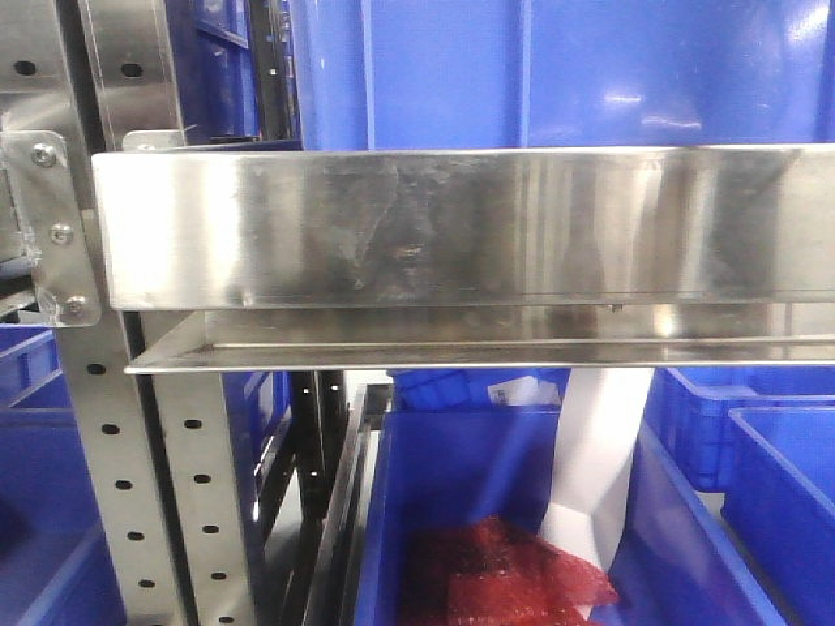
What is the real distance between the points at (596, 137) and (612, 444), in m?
0.644
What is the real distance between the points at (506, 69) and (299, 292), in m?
0.134
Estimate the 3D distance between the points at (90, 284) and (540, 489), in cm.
69.0
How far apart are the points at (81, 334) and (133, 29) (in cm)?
20.0
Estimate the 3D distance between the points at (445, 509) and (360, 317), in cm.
67.7
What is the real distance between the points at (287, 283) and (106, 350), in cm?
22.3
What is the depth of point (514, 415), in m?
0.906
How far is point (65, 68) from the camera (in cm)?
37.3
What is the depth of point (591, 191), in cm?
27.7
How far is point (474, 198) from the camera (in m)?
0.278
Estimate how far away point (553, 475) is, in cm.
90.5
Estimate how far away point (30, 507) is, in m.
0.933
